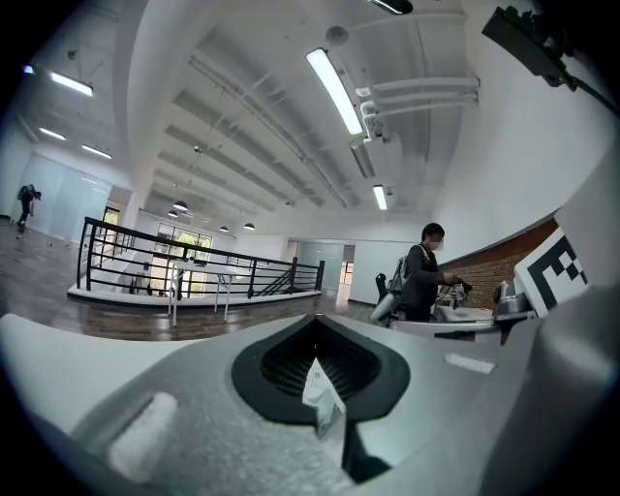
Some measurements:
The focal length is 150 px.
est. distance the surface at (197, 181) to the surface at (251, 133)	3.46 meters
front-most of the surface at (423, 222), the surface at (251, 133)	the surface at (251, 133)
spatial distance the surface at (373, 137) to the surface at (382, 271)	3.69 meters
Euclidean the surface at (423, 222)–the surface at (221, 324)	5.41 meters
